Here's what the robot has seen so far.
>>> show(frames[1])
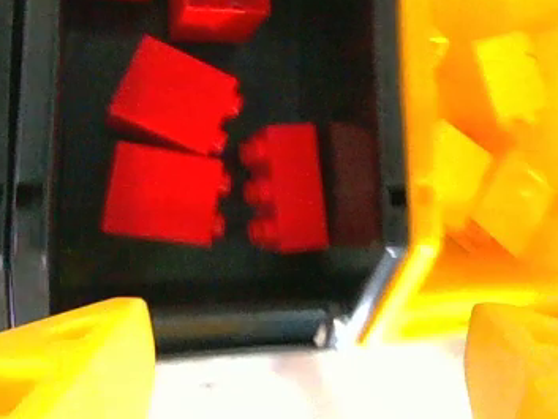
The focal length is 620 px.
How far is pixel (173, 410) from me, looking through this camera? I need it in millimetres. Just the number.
256

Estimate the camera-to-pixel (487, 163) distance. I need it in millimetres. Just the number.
266

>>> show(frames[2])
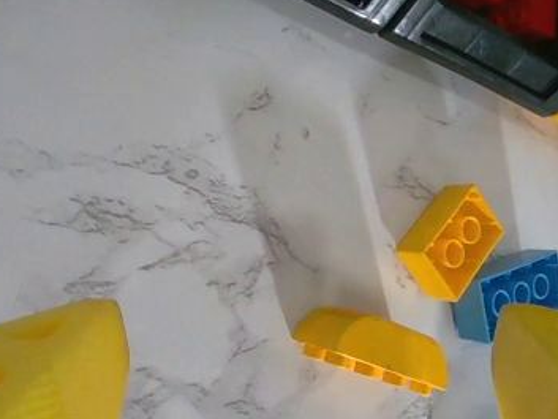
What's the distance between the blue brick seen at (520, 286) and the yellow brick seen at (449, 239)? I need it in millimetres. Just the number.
57

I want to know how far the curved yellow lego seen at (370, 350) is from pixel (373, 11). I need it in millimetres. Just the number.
138

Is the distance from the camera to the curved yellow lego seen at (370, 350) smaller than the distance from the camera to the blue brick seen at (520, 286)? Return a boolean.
true

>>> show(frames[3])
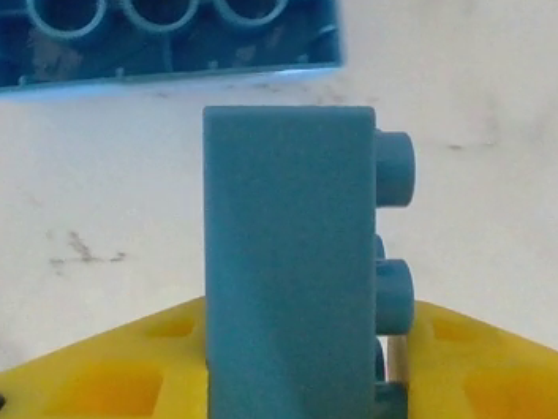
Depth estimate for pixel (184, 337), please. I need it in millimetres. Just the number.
82

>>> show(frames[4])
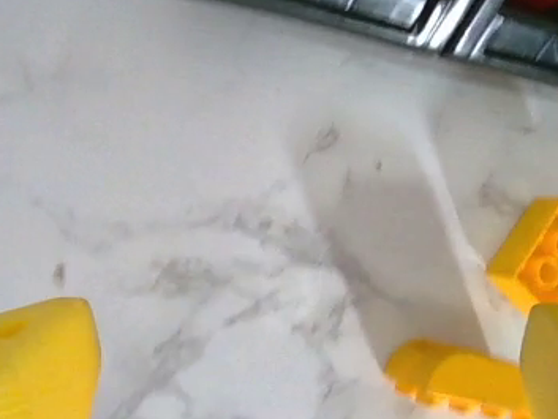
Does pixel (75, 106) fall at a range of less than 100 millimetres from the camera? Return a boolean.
false

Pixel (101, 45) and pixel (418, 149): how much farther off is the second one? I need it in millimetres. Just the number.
46

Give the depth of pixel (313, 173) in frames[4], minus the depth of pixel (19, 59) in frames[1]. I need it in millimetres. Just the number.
87

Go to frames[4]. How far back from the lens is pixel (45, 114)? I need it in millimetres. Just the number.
223

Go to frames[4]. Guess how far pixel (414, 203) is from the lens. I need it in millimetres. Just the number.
275

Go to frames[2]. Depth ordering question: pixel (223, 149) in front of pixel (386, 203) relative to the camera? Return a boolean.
true

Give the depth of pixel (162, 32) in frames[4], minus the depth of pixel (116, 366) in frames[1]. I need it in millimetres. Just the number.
155

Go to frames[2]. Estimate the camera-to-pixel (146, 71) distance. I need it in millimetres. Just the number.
239

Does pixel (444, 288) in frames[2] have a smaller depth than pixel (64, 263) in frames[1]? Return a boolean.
false

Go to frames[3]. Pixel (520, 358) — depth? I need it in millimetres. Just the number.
75

